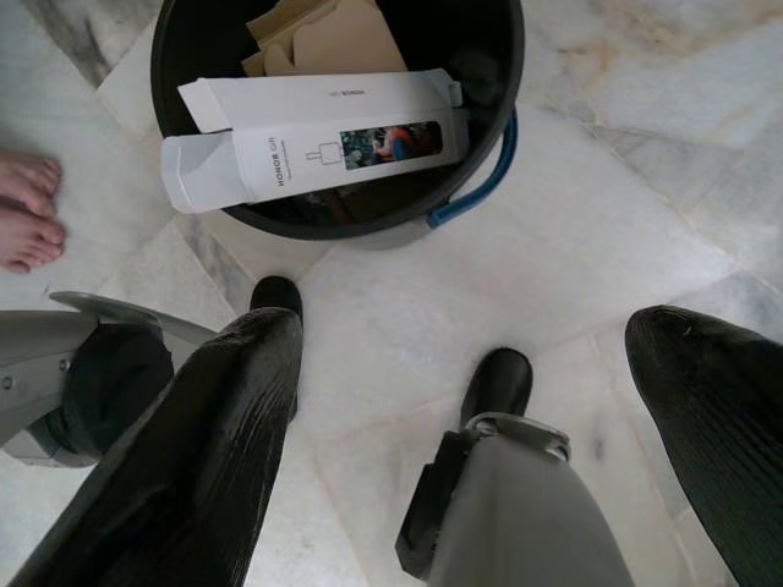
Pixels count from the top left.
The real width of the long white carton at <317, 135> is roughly 4.0 inches.
